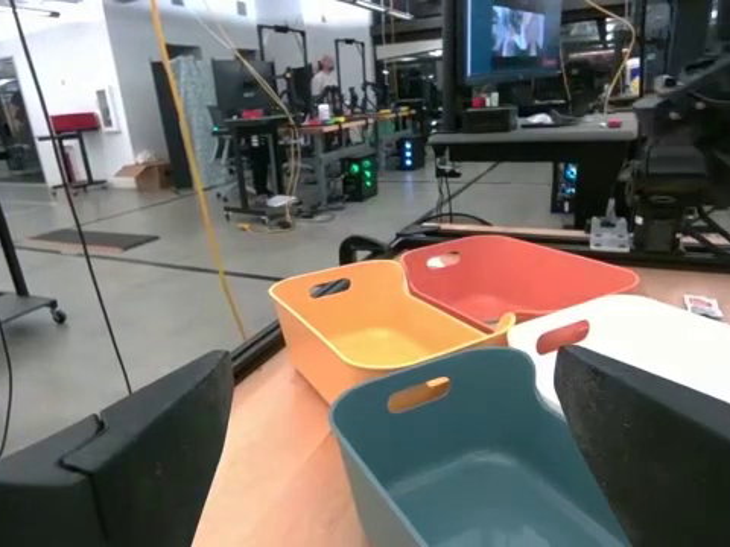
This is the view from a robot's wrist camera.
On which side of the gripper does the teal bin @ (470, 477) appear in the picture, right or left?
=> right
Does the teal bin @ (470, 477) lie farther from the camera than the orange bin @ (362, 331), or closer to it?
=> closer
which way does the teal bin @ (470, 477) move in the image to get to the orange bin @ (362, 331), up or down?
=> up
